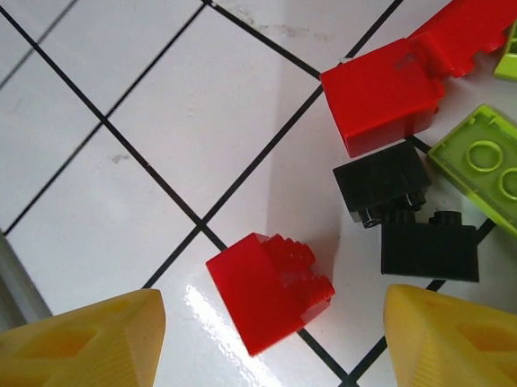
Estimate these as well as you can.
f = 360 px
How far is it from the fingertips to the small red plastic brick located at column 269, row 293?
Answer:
approximately 1.3 centimetres
